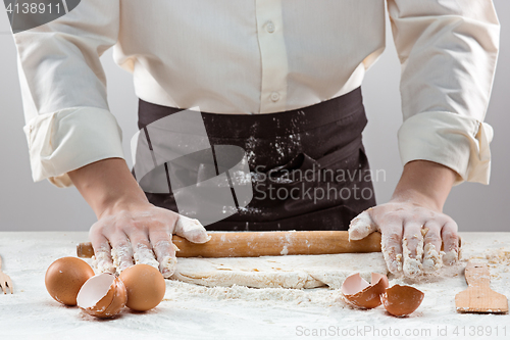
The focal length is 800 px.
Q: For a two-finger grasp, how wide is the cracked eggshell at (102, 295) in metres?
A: about 0.047 m
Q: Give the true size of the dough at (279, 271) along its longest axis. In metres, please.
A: about 0.241 m
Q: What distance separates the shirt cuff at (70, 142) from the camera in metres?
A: about 0.984 m
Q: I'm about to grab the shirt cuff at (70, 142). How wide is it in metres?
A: about 0.116 m
